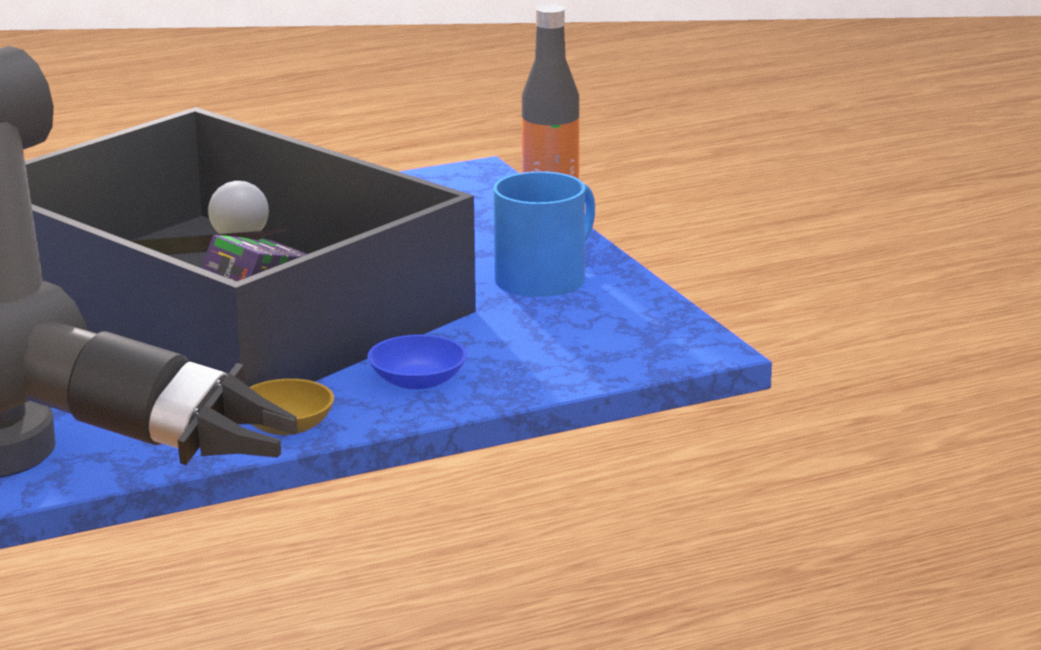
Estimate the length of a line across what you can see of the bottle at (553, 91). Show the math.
Real span: about 5.6 cm
Edges: (523, 91), (577, 91)
Span in pixels = 577 - 523 = 54 px
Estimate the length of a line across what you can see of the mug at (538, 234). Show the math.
Real span: about 9.4 cm
Edges: (494, 234), (589, 234)
Span in pixels = 589 - 494 = 95 px
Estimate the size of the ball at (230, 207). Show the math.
Real span: about 5.6 cm
Edges: (208, 209), (267, 204)
Span in pixels = sqrt((267 - 208)^2 + (209 - 204)^2) = 59 px
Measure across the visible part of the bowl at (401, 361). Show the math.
Real span: about 8.5 cm
Edges: (369, 361), (463, 361)
Span in pixels = 463 - 369 = 94 px
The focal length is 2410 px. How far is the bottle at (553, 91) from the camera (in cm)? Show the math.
Distance = focal length * real span / span in pixels = 2410 * 5.6 / 54 = 249.9 cm
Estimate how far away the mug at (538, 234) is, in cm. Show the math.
Distance = focal length * real span / span in pixels = 2410 * 9.4 / 95 = 238.5 cm
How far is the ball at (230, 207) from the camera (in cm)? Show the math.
Distance = focal length * real span / span in pixels = 2410 * 5.6 / 59 = 228.7 cm
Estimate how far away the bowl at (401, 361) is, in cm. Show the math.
Distance = focal length * real span / span in pixels = 2410 * 8.5 / 94 = 217.9 cm
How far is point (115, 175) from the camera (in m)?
2.46
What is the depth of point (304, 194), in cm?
243.8
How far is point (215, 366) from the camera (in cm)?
213.5
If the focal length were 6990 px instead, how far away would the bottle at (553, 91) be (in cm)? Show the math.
Distance = focal length * real span / span in pixels = 6990 * 5.6 / 54 = 724.9 cm
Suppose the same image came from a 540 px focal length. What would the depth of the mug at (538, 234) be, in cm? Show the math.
Distance = focal length * real span / span in pixels = 540 * 9.4 / 95 = 53.4 cm
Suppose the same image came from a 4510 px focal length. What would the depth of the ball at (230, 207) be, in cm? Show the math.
Distance = focal length * real span / span in pixels = 4510 * 5.6 / 59 = 428.1 cm
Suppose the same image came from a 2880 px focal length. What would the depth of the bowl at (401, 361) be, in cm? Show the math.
Distance = focal length * real span / span in pixels = 2880 * 8.5 / 94 = 260.4 cm
